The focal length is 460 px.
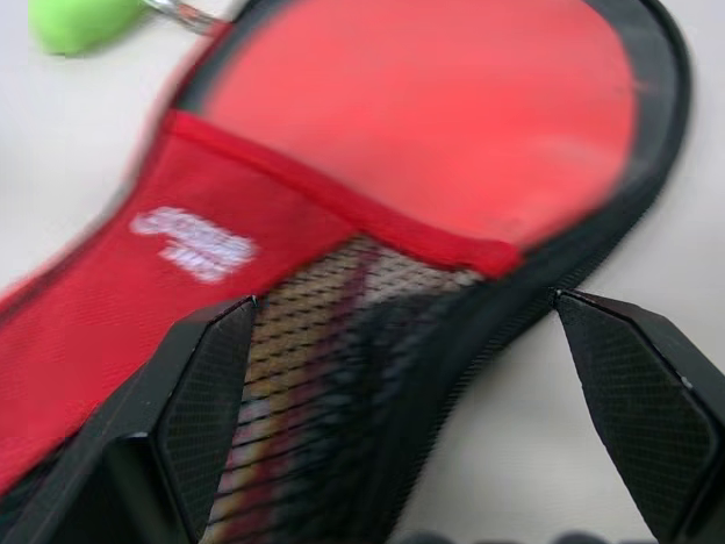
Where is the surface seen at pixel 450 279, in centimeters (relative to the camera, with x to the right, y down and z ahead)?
(2.3, 0.2, 12.3)

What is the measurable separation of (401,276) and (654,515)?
3.01 inches

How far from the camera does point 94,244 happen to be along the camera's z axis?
6.14 inches

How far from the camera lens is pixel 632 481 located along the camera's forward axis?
7.5 cm

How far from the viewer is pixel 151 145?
0.186 meters

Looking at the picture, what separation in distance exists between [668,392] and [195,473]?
71 millimetres

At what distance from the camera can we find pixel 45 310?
149mm

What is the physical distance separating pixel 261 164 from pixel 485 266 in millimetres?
85

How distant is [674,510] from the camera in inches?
2.59

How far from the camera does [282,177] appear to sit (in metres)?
0.156

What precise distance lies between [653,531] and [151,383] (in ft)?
0.256

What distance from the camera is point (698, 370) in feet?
0.218

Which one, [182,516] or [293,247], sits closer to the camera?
[182,516]

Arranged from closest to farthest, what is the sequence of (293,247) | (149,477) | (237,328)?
1. (149,477)
2. (237,328)
3. (293,247)

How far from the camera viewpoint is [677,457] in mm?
65

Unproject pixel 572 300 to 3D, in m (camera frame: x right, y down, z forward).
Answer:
(0.044, 0.006, 0.096)

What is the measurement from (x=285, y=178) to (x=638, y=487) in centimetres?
12.7

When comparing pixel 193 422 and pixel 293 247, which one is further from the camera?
pixel 293 247

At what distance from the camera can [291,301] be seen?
131 mm

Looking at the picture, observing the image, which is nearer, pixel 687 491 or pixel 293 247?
pixel 687 491

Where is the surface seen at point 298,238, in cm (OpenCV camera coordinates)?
(-2.0, -1.0, 14.1)

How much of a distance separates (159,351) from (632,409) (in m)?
0.077

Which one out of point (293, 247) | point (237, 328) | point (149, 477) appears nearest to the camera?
point (149, 477)
